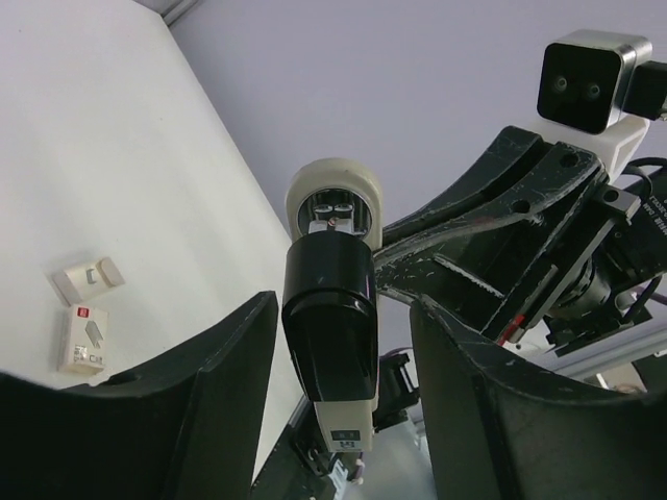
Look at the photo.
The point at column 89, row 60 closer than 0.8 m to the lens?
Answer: Yes.
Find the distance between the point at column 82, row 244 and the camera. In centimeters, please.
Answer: Depth: 38.2 cm.
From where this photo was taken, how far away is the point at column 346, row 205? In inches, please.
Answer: Its depth is about 5.7 in.
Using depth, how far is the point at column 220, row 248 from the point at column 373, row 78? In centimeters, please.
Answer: I get 44.5 cm.
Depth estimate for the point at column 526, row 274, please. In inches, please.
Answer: 7.7 in.
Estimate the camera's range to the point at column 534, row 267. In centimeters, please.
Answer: 19.5 cm from the camera.
